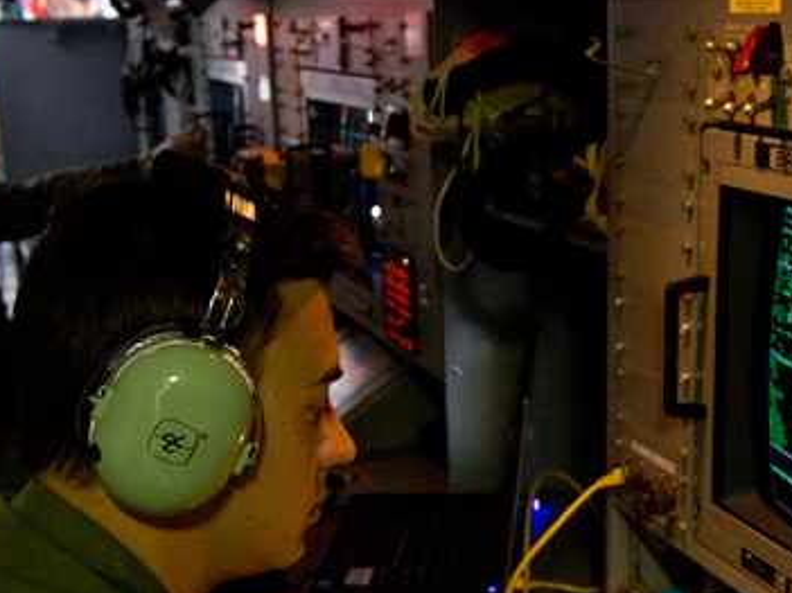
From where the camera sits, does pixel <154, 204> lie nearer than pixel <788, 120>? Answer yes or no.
Yes.
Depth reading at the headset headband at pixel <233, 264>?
0.933 m.
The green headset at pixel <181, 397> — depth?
0.885 m.
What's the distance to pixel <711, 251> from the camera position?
1.275 m.
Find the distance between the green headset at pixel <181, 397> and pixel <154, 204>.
0.129 m.
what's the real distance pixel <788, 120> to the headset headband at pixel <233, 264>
0.429 m.
